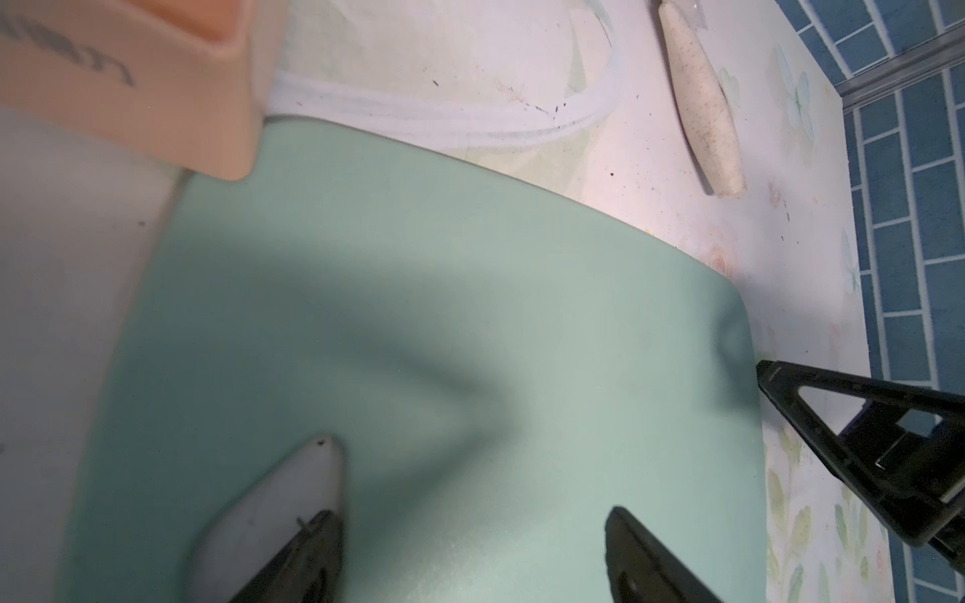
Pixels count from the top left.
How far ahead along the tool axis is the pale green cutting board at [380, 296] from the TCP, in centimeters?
The pale green cutting board is 3.6 cm ahead.
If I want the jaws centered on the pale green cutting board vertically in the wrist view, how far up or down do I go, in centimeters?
Around 4.4 cm up, I think.
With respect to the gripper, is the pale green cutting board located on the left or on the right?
The pale green cutting board? left.
